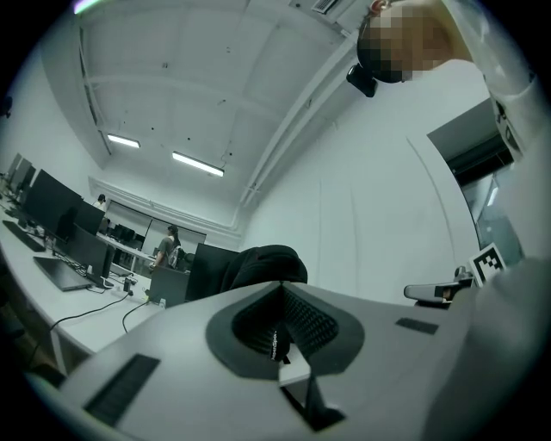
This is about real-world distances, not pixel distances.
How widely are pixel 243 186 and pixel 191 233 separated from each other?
6.377 ft

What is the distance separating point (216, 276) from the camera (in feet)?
2.251

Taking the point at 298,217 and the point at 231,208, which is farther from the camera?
the point at 231,208

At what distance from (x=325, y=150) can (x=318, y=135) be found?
0.439m

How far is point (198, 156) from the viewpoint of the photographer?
8.653ft

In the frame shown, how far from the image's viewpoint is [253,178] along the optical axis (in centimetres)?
244.7

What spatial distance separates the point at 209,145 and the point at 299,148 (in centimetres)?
189.3

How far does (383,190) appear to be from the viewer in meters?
0.611

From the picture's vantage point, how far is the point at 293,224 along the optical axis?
1.418m

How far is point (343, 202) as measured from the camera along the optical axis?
2.848ft

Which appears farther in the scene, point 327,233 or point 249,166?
point 249,166

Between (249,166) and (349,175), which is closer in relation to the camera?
(349,175)

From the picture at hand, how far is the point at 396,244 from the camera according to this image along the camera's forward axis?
0.481 m

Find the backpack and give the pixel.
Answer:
(263, 263)

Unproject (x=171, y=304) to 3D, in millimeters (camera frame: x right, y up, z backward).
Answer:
(-636, -514, -572)

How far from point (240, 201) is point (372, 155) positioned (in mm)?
2886

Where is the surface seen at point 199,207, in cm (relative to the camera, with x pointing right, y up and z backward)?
(-199.4, 32.0, -303.3)

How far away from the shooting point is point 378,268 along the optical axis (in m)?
0.523
